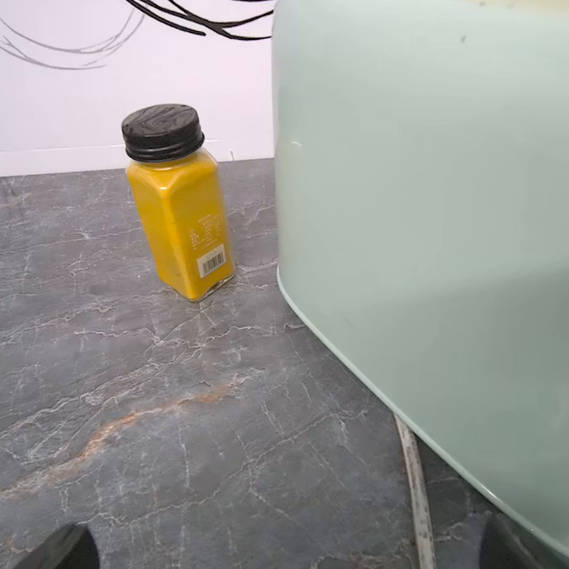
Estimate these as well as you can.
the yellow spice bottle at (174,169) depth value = 22.8 cm.
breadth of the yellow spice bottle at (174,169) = 5.1 cm.
